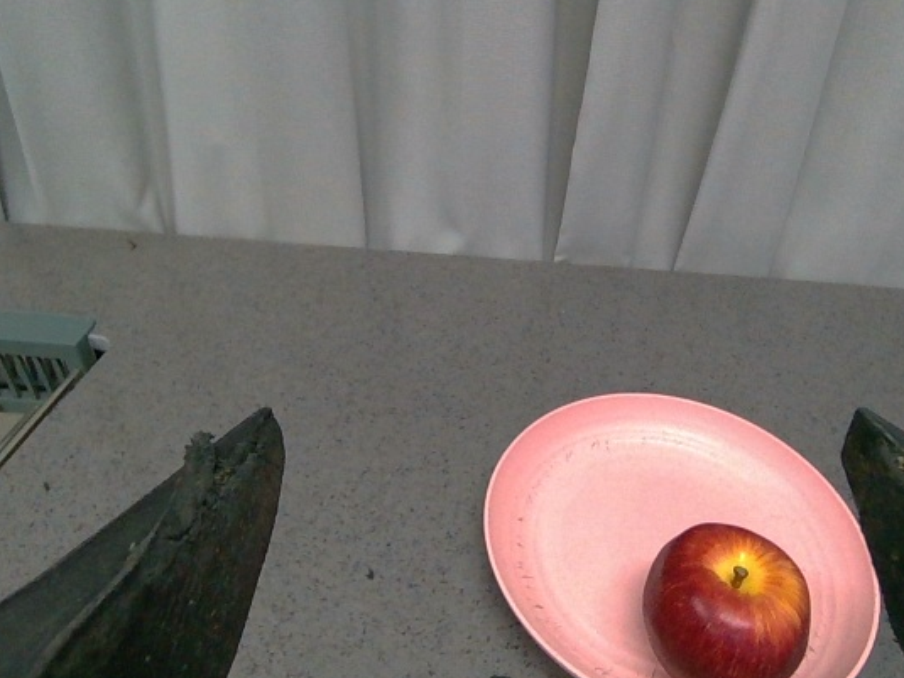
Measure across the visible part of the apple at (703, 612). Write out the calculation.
Physical size ~ 7.5 cm
Opposite edges: (644, 612), (810, 612)
Size in the image = 810 - 644 = 166 px
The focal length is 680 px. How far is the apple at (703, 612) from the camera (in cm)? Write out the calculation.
Distance = focal length * physical size / size in the image = 680 * 7.5 / 166 = 30.7 cm
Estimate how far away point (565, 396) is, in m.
0.531
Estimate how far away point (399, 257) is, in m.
0.705
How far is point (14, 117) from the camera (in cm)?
65.1
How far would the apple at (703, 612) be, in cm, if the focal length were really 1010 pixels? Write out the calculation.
Distance = focal length * physical size / size in the image = 1010 * 7.5 / 166 = 45.6 cm
